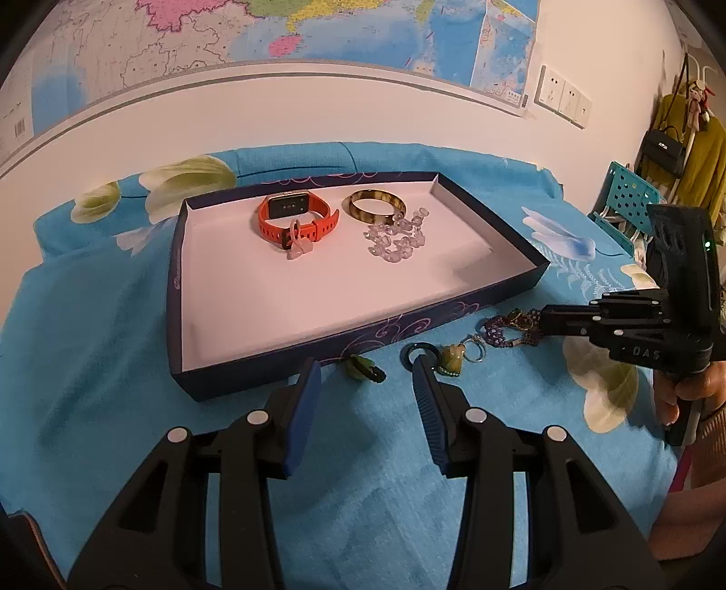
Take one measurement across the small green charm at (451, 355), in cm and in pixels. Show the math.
Actual span ≈ 2.0 cm
Edge pixels: (447, 376), (454, 344)
Span in pixels = √((454 − 447)² + (376 − 344)²) = 33 px
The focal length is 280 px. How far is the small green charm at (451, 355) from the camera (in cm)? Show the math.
Depth = focal length × actual span / span in pixels = 280 × 2.0 / 33 = 17.0 cm
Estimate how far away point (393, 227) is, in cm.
26.2
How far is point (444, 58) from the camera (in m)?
0.278
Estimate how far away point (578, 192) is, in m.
0.634
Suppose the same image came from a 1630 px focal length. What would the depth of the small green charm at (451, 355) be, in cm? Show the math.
Depth = focal length × actual span / span in pixels = 1630 × 2.0 / 33 = 98.8 cm
